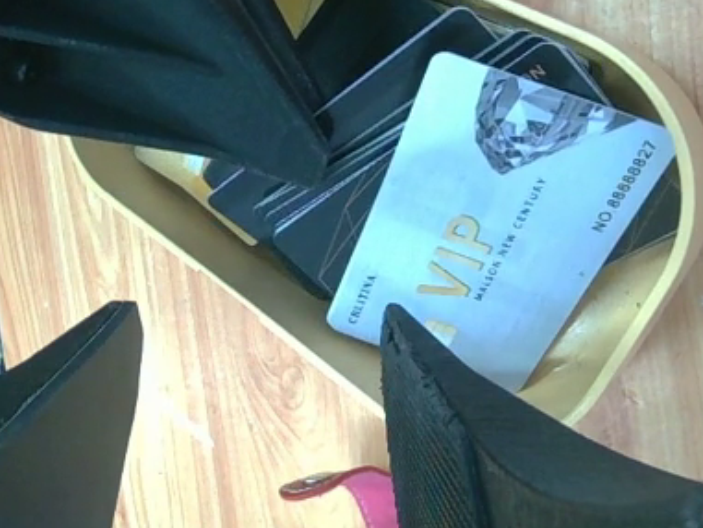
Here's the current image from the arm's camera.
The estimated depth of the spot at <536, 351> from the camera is 20.7 cm.
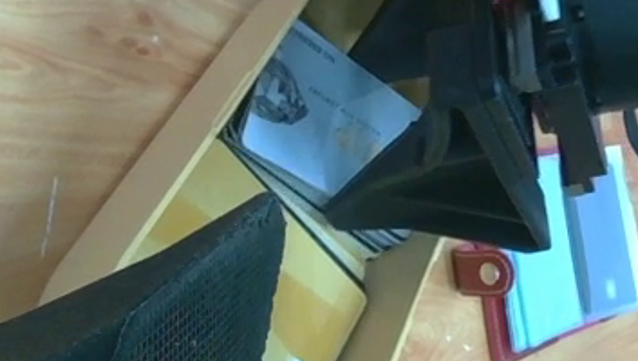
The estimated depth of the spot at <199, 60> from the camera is 28.8 cm.
